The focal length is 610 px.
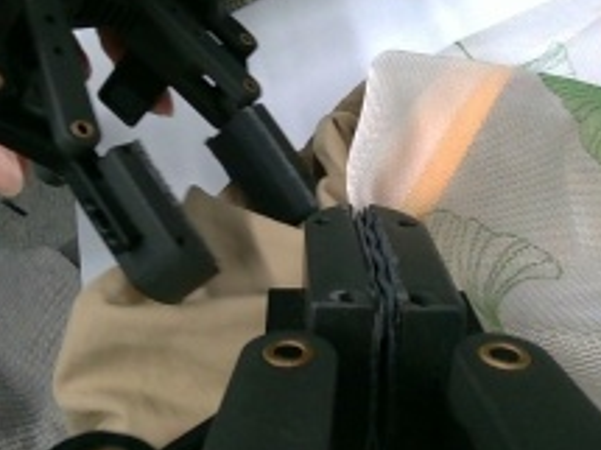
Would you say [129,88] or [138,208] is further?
[129,88]

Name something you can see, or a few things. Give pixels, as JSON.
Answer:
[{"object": "cloth", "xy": [157, 350]}]

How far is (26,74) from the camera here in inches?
6.07

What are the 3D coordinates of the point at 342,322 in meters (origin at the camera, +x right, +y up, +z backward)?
(0.005, -0.013, -0.080)

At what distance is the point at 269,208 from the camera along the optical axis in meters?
0.199

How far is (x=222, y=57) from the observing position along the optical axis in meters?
0.198

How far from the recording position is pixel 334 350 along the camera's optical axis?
0.073 metres

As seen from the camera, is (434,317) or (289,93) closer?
(434,317)

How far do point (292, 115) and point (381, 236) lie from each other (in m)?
0.209

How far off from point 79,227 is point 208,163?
0.078m

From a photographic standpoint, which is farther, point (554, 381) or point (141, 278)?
point (141, 278)

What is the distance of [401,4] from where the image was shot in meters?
0.314

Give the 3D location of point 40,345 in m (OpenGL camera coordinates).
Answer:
(-0.183, -0.084, -0.427)

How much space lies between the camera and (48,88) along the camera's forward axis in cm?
15.0

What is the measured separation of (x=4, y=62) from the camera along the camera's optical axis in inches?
5.89

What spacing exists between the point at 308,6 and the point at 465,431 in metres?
0.306

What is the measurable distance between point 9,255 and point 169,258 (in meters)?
0.381

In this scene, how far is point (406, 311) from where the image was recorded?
78 mm
